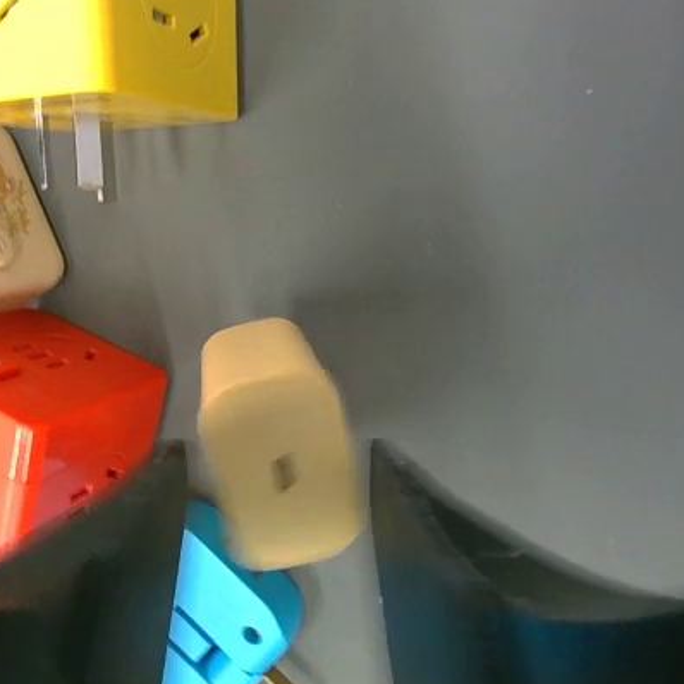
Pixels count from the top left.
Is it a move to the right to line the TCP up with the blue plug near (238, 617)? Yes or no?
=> No.
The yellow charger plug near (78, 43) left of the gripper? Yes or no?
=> Yes.
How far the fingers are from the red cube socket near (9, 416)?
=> Approximately 6.5 cm.
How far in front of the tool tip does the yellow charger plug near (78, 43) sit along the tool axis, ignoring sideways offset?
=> Approximately 4.9 cm.
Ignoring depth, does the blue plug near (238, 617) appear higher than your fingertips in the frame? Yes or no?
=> No.
